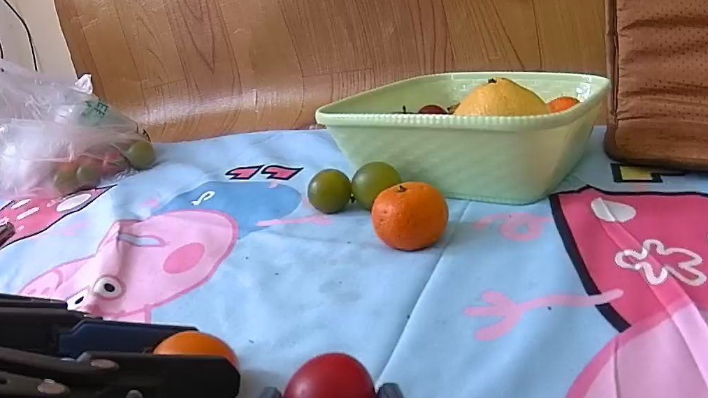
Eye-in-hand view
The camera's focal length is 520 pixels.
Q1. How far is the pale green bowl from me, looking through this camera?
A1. 10.3 inches

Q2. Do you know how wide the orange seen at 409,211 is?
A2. 1.5 inches

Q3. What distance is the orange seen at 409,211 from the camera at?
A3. 9.8 inches

